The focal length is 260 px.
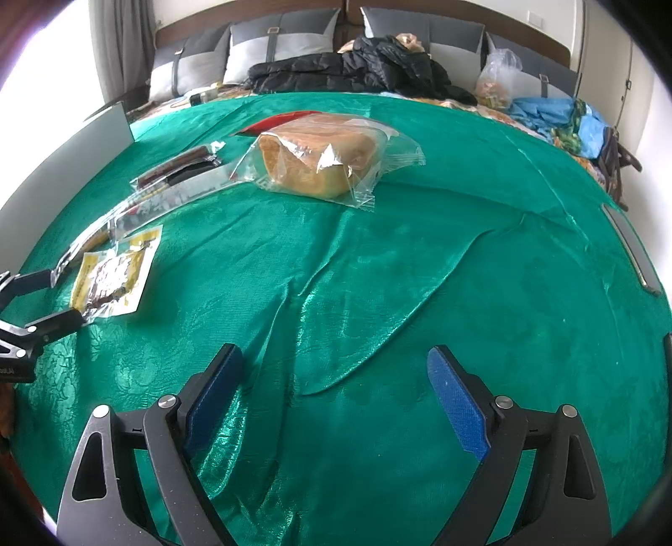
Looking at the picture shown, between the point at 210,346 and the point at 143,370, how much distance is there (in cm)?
4.5

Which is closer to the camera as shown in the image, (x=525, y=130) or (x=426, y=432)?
(x=426, y=432)

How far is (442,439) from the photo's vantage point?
9.0 centimetres

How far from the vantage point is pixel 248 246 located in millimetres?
158

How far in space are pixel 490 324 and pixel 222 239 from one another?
0.568 ft

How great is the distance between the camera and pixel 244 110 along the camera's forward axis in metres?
0.362

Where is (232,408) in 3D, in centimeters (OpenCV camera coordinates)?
(-4.5, 5.7, 10.0)

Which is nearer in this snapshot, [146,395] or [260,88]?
[146,395]

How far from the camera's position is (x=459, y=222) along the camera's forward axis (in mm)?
171

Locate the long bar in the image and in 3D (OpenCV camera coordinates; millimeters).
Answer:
(139, 210), at (-171, -61, 176)

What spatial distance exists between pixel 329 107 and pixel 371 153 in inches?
10.62

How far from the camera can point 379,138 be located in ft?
0.500

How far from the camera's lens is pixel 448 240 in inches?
6.29

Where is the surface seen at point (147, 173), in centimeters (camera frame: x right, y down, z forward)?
(-20.3, -11.6, 21.4)

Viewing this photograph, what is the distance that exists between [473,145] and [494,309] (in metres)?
0.254

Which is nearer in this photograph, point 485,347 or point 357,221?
point 485,347

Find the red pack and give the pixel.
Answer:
(277, 122)

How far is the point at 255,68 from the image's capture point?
733 mm

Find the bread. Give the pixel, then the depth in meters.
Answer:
[324,162], 0.148 meters

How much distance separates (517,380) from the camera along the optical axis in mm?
102
